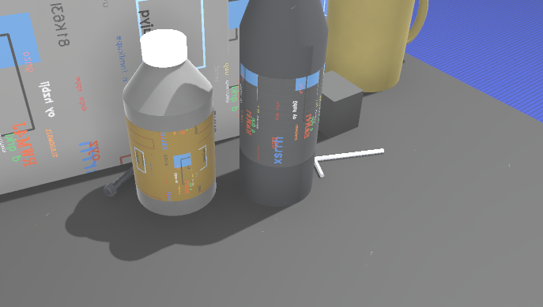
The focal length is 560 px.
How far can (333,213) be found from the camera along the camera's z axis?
17.00 inches

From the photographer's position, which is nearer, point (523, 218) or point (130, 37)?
point (130, 37)

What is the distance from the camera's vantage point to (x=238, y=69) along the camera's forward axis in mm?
465

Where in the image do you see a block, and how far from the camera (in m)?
(339, 105), 0.491 m

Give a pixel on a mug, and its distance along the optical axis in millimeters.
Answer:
(371, 22), 528 millimeters

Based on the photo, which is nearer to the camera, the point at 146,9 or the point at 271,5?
the point at 271,5

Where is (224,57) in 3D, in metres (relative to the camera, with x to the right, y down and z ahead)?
(-0.038, -0.079, 0.452)

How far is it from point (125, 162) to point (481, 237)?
0.953 ft

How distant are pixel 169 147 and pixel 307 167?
108mm

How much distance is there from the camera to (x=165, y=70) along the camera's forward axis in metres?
0.366

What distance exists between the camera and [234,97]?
47.9 cm

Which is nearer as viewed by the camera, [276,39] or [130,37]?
[276,39]

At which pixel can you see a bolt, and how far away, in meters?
(118, 183), 0.441 meters

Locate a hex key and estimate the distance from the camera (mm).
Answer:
(343, 156), 485 mm

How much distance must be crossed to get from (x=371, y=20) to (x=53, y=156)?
0.310 metres

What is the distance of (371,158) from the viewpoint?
1.603 feet

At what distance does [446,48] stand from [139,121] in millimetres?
2523

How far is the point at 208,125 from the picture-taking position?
1.295 ft

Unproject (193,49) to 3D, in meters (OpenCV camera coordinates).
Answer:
(-0.061, -0.082, 0.435)

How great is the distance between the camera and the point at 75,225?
0.412 m

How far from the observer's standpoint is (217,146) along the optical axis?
49.4 cm
